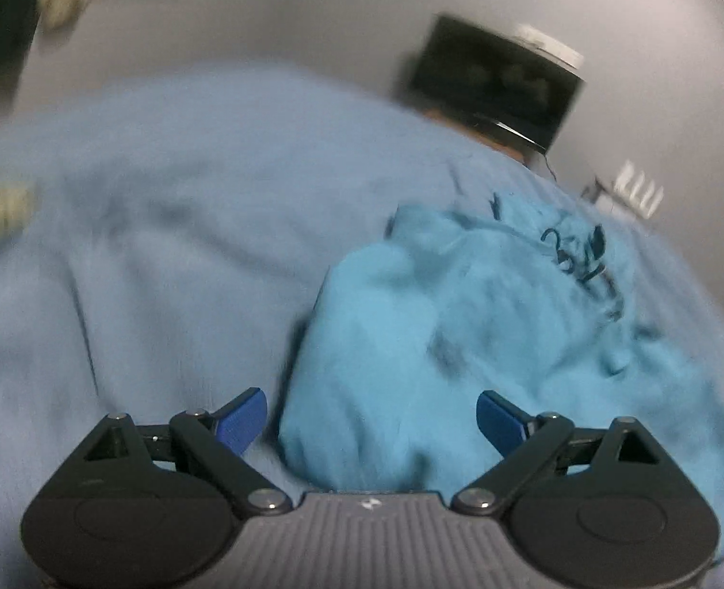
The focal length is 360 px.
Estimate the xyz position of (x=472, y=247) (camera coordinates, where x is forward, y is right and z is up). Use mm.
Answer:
(344, 110, 48)

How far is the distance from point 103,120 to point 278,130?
303mm

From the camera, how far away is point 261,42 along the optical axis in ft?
5.604

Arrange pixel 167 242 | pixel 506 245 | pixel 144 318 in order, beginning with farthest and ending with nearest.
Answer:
pixel 506 245 > pixel 167 242 > pixel 144 318

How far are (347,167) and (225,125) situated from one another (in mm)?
209

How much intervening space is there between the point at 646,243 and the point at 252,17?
84.28 inches

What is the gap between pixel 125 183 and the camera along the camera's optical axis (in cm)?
32.0

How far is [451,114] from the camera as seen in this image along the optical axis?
1563 mm

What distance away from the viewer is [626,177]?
143.5cm

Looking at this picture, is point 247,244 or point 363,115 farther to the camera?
point 363,115

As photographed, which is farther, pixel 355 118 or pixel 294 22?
pixel 294 22

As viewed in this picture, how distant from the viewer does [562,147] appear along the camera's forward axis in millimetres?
1512

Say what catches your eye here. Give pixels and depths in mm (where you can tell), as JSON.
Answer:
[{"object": "pale blue blanket", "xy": [171, 229], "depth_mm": 290}, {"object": "black box-shaped appliance", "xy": [496, 81], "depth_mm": 1345}, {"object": "turquoise garment", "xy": [458, 334]}]

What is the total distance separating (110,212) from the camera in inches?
11.15

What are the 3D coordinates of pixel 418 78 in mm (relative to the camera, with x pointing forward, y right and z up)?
(1464, 260, 1023)

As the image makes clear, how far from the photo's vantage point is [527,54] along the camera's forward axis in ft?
3.990

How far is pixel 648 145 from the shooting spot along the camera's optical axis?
129.2cm

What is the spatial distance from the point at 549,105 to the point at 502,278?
1481 mm
